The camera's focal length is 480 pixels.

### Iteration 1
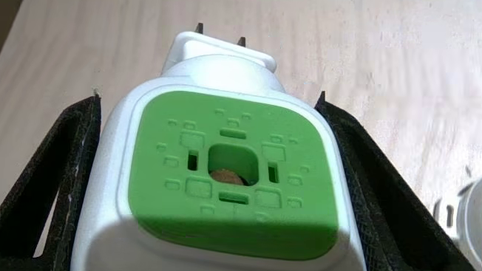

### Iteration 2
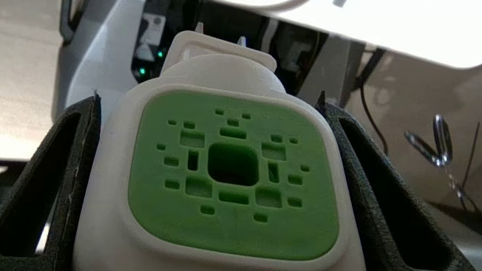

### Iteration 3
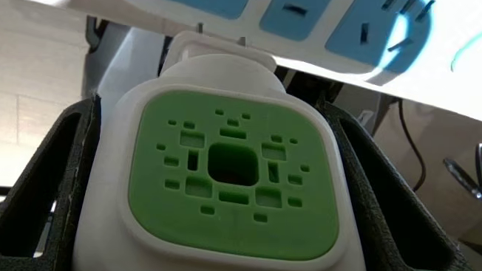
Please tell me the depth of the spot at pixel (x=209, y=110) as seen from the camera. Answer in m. 0.090 metres, roughly.
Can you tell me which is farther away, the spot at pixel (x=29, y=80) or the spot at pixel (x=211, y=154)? The spot at pixel (x=29, y=80) is farther.
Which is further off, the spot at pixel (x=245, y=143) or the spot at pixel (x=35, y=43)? Farther: the spot at pixel (x=35, y=43)
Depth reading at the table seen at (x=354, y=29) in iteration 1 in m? It's about 0.296 metres away.
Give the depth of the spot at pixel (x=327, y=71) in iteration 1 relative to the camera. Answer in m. Roughly 0.284 metres from the viewpoint.
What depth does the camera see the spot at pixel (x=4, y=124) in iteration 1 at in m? Its depth is about 0.260 metres.
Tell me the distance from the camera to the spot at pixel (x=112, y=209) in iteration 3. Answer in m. Approximately 0.074 metres.
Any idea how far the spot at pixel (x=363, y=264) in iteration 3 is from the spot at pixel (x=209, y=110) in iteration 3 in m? I'd say 0.037 metres.
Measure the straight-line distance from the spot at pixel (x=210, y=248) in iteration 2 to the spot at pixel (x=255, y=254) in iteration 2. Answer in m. Somewhere around 0.007 metres.
